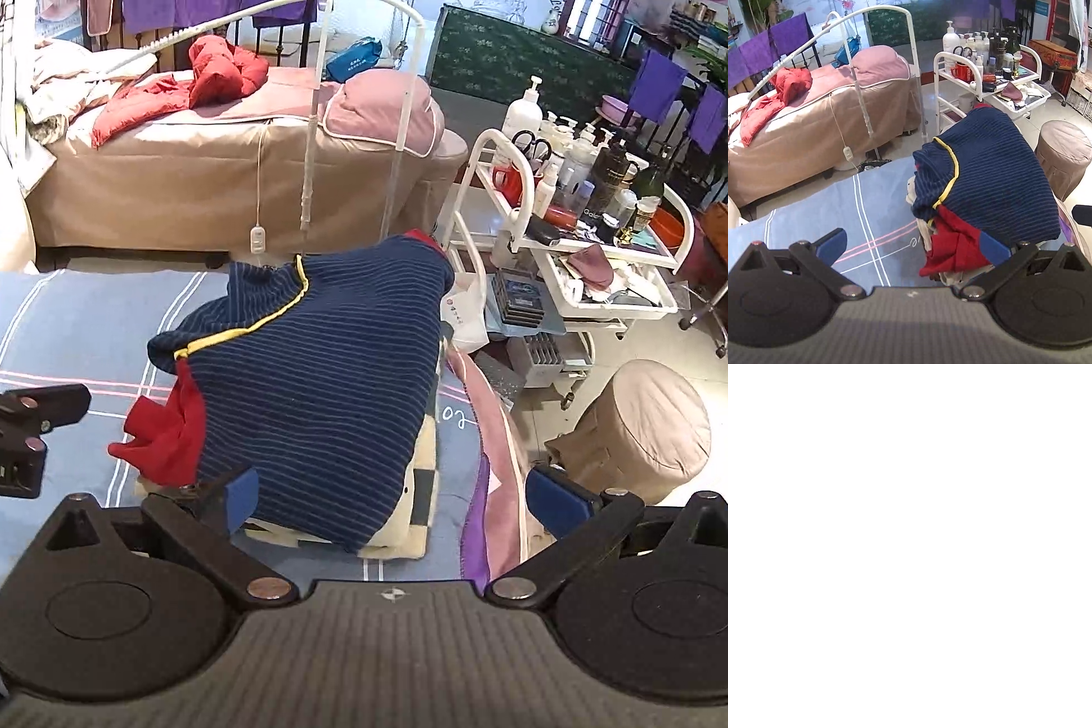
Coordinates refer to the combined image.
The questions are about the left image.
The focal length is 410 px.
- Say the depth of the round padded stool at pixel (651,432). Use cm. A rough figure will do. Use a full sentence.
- In this image, the depth of the round padded stool at pixel (651,432) is roughly 92 centimetres.
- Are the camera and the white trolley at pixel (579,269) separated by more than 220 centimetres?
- no
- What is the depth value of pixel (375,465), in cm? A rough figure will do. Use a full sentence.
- From the viewpoint of this photo, pixel (375,465) is 34 centimetres away.
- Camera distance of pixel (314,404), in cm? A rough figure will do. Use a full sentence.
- In camera coordinates, pixel (314,404) has a depth of 35 centimetres.
